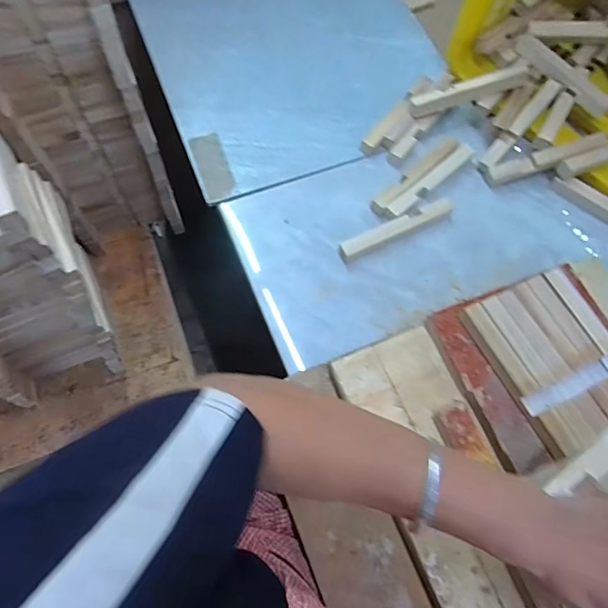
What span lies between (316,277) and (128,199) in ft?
1.307

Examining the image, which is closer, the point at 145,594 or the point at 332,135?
the point at 145,594

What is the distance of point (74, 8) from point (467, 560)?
63.9 cm

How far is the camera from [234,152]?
0.565m

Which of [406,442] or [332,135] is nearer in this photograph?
[406,442]

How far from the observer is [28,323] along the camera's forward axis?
1.771ft

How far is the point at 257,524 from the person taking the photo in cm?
39.3

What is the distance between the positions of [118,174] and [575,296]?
25.15 inches

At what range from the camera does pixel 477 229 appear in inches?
21.48

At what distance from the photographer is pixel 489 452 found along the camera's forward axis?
0.383 m

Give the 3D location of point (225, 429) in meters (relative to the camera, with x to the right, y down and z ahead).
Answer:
(-0.040, 0.064, 0.218)

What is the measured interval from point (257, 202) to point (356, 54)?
0.273 meters

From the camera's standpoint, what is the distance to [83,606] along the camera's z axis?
0.129 m

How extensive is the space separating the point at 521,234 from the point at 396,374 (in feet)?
0.865

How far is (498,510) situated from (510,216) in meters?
0.406

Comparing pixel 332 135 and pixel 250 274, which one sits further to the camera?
pixel 332 135

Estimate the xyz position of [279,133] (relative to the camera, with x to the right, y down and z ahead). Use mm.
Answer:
(-33, -228, 579)

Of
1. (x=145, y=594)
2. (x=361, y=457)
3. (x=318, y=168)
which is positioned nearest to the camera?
(x=145, y=594)

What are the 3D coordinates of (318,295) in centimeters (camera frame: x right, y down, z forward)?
(1.7, -1.0, 50.3)

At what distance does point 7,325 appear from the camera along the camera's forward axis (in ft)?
1.721

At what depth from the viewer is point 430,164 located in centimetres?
55.7

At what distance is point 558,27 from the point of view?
60.1 centimetres

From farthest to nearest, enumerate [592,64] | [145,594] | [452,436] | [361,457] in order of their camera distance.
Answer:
[592,64]
[452,436]
[361,457]
[145,594]
